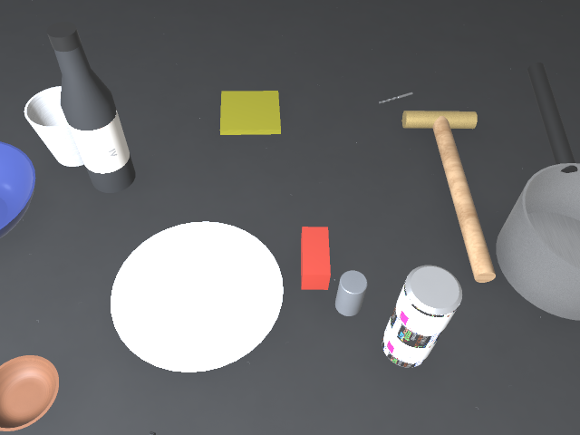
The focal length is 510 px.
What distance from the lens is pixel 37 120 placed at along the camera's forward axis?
2.302 ft

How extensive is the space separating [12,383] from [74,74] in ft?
1.109

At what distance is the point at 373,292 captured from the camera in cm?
62.4

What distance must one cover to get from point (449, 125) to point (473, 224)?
201 mm

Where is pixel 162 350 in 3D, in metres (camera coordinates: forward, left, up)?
(0.555, 0.138, -0.144)

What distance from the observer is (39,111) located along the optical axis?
0.705 metres

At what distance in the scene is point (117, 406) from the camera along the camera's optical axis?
0.531 m

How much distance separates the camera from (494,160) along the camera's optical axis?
0.768 m

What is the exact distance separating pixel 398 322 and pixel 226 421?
0.667 ft

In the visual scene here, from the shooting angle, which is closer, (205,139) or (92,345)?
(92,345)

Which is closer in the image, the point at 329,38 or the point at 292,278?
the point at 292,278

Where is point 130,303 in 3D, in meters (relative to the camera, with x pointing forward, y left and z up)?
(0.587, 0.183, -0.098)

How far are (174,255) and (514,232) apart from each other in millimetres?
413

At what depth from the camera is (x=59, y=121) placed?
2.417 feet

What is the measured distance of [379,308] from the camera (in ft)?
2.002

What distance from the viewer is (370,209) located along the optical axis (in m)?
0.702

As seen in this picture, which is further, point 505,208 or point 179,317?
point 505,208
